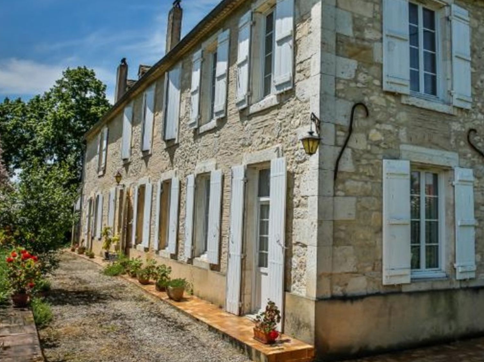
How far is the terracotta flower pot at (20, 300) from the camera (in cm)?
679.7
